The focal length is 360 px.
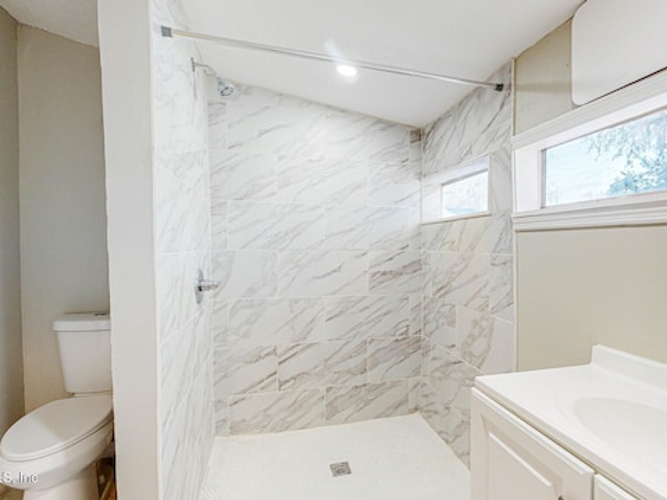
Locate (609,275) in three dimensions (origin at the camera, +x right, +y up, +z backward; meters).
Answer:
(0.98, -0.09, -1.21)

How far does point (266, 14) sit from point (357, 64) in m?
0.50

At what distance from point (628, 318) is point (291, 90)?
7.43ft

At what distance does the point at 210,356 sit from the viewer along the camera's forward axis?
7.96ft

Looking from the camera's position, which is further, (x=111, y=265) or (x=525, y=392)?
(x=111, y=265)

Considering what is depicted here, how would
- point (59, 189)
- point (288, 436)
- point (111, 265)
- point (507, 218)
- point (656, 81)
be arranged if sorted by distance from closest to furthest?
point (656, 81) → point (111, 265) → point (507, 218) → point (59, 189) → point (288, 436)

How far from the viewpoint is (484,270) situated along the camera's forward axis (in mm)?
1945

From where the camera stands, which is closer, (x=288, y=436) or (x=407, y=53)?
(x=407, y=53)

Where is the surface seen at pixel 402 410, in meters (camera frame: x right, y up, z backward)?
(0.54, -1.24, -2.74)

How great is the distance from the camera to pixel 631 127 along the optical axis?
1.26 m

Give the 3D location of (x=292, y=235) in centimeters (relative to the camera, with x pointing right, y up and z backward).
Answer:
(-28, 10, -255)

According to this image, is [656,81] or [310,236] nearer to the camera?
[656,81]

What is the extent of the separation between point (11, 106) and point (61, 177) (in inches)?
16.5

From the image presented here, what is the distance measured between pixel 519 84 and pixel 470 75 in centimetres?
33

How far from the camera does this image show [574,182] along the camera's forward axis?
5.00 ft

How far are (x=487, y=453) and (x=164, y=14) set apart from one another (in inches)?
79.1

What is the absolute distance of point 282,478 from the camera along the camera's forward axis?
2081 millimetres

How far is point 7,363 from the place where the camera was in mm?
1996

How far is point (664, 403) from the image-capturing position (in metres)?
0.95

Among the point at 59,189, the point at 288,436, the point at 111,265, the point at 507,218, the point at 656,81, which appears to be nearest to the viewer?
the point at 656,81

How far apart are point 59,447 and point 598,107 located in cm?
239

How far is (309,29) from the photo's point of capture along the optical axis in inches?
69.9

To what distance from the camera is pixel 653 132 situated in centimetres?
118
